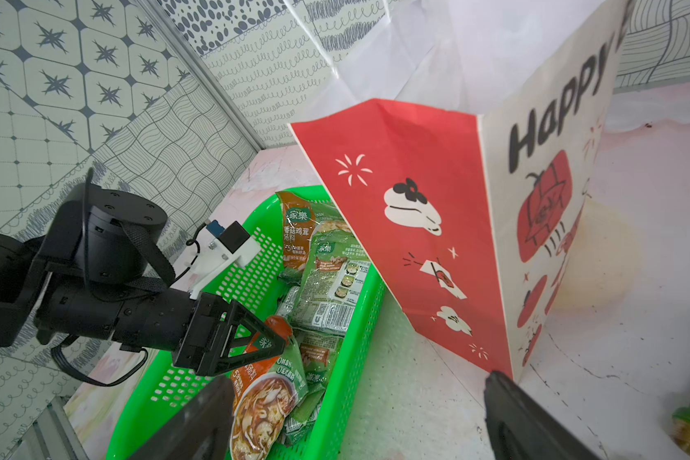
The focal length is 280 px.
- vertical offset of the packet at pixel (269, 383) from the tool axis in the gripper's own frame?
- For the arm to point straight at the packet at pixel (269, 383), its up/down shift in the gripper frame is 20 cm down.
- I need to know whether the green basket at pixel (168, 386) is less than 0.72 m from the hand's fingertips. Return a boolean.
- True
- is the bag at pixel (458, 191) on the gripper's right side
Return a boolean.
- True
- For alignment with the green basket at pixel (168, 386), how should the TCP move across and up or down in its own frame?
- Move the gripper 23 cm to the left and 23 cm down.
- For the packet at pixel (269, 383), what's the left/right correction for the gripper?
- Best guess: 10 cm to the left.
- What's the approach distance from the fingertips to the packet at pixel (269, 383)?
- Approximately 14 cm.
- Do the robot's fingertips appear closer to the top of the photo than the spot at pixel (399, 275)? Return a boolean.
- False.
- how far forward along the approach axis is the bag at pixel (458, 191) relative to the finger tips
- Approximately 5 cm.
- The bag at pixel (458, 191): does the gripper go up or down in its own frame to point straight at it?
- In the end effector's frame, the vertical direction toward the bag at pixel (458, 191) is up.
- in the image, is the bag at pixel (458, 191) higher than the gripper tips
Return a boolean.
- True.
